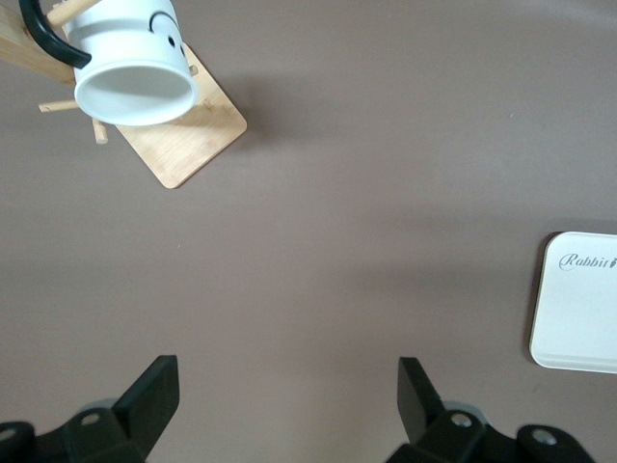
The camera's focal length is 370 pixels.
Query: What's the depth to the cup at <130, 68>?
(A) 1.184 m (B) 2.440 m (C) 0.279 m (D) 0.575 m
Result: (C) 0.279 m
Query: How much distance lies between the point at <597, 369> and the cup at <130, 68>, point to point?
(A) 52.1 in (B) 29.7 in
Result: (B) 29.7 in
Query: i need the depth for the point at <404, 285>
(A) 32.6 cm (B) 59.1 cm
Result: (B) 59.1 cm
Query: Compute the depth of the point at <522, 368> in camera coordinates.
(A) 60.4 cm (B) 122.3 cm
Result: (A) 60.4 cm
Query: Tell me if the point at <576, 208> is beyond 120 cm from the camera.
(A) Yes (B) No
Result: (B) No
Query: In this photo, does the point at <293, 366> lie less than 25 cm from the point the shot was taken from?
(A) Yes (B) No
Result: (B) No
